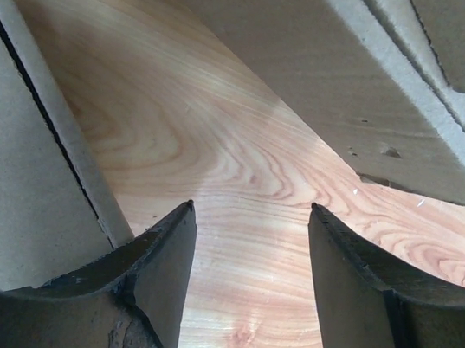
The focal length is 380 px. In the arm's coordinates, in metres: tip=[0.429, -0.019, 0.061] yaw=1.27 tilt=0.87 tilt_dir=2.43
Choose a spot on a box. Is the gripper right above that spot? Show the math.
Box: pixel (313, 16)
Where the gripper would land: (209, 191)
Error right in the image ≈ -0.017 m (measured parallel to the ground, though from here the point appears right of the landing spot)
Error up in the image ≈ 0.056 m
Image right, in the arm's axes = (cos(yaw), sin(yaw)) = (cos(1.27), sin(1.27)) = (0.296, 0.955)
Image up, in the arm's axes = (-sin(yaw), cos(yaw)) = (-0.955, 0.296)
Move = error right × image right + error up × image up = -0.017 × (0.296, 0.955) + 0.056 × (-0.955, 0.296) = (-0.059, 0.000) m
New position = tip + move = (0.429, -0.019) + (-0.059, 0.000) = (0.370, -0.019) m
Length of the move = √((-0.059)² + 0.000²) = 0.059 m
Lined up (within 0.02 m)? 0.059 ≥ 0.02, so no
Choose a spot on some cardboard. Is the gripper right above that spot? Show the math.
Cardboard: pixel (1, 215)
Where the gripper would land: (209, 191)
Error right in the image ≈ -0.091 m
Error up in the image ≈ -0.004 m
Image right, in the arm's axes = (cos(yaw), sin(yaw)) = (cos(1.27), sin(1.27)) = (0.296, 0.955)
Image up, in the arm's axes = (-sin(yaw), cos(yaw)) = (-0.955, 0.296)
Move = error right × image right + error up × image up = -0.091 × (0.296, 0.955) + (-0.004) × (-0.955, 0.296) = (-0.023, -0.088) m
New position = tip + move = (0.429, -0.019) + (-0.023, -0.088) = (0.406, -0.107) m
Length of the move = √((-0.023)² + (-0.088)²) = 0.091 m
Lined up (within 0.02 m)? 0.091 ≥ 0.02, so no
